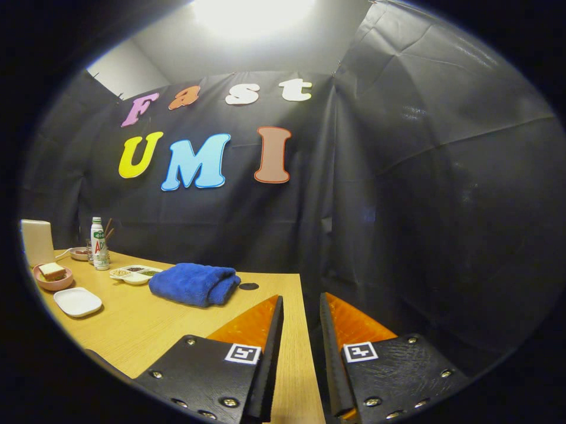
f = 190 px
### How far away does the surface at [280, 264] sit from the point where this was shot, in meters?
0.831

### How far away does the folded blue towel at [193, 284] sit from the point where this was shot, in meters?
0.366

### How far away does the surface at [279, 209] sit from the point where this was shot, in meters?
0.863

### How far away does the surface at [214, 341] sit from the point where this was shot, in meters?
0.068

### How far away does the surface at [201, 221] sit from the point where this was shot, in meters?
0.834

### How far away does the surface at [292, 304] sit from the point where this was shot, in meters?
0.382

